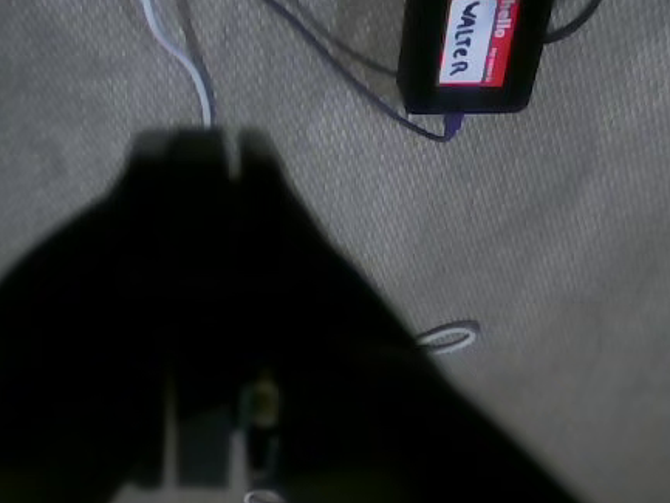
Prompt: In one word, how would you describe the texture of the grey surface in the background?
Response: Woven

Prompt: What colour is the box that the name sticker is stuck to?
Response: The box is black.

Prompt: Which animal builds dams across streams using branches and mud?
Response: The beaver

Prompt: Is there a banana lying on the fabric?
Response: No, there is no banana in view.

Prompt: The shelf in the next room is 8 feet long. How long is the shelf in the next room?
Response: The shelf in the next room is 8 feet long.

Prompt: Could you estimate how far the red name label seen at (478, 36) is from the camera?
Response: 625 millimetres

